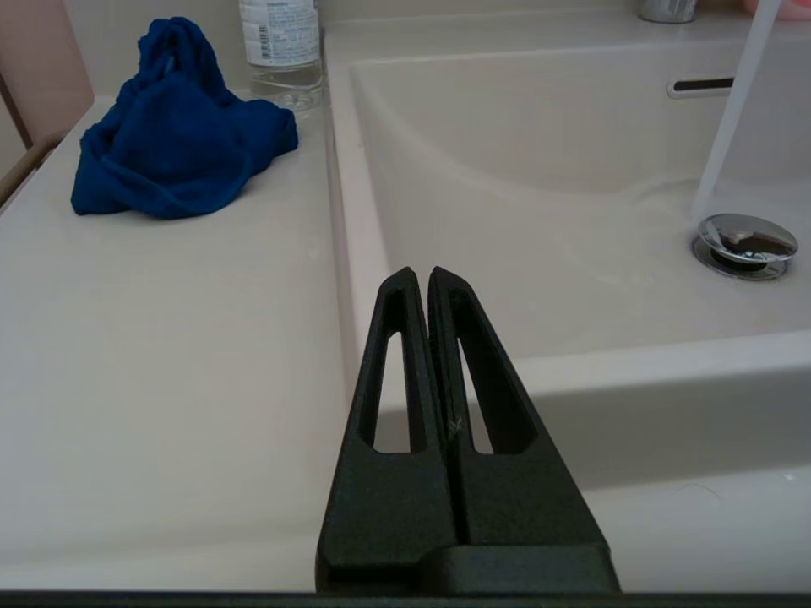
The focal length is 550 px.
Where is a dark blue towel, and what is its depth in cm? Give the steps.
Pixel: (176, 149)
Endpoints: (116, 100), (227, 203)
Size in pixels = √((227 - 116)² + (203 - 100)²) = 151 px
True size ≈ 9.2 cm
Distance = focal length · true size / size in pixels = 550 · 9.2 / 151 = 33.5 cm
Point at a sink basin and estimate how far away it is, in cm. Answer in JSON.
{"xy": [521, 149], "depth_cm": 45.4}
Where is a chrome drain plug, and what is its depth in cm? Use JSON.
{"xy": [742, 246], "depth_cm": 41.2}
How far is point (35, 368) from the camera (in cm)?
25.3
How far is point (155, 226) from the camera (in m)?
0.337
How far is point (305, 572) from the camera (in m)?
0.180
